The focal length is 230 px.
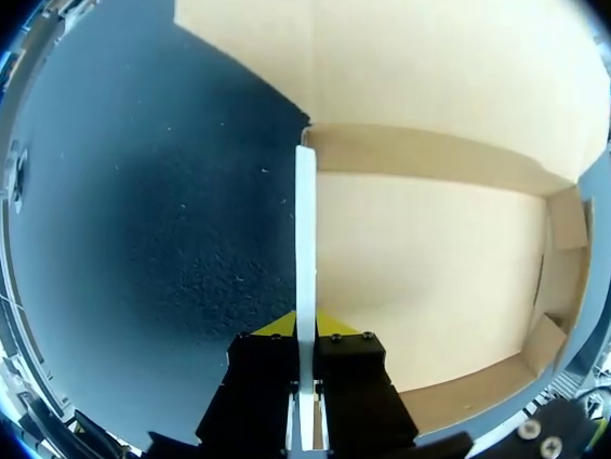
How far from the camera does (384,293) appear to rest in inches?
4.01

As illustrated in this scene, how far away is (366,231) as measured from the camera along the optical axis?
10.0 cm

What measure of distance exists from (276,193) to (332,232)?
3.1cm

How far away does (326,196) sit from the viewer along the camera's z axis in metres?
0.099

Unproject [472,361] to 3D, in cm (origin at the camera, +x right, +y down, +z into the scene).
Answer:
(11.4, 8.9, 10.5)

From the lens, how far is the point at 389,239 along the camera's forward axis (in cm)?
9.9

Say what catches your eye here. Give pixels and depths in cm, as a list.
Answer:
- box [429, 252]: 9.9 cm

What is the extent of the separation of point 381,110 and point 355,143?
0.023 m

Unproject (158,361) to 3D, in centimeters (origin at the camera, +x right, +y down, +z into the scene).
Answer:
(-10.2, 9.1, 11.4)

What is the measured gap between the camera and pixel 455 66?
0.305 feet

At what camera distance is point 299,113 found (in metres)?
0.101

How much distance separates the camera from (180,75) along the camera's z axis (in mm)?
99

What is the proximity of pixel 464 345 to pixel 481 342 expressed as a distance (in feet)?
0.056

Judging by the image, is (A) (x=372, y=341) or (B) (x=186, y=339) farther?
(B) (x=186, y=339)

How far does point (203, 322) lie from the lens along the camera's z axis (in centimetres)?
11.0

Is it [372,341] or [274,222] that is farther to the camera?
[274,222]
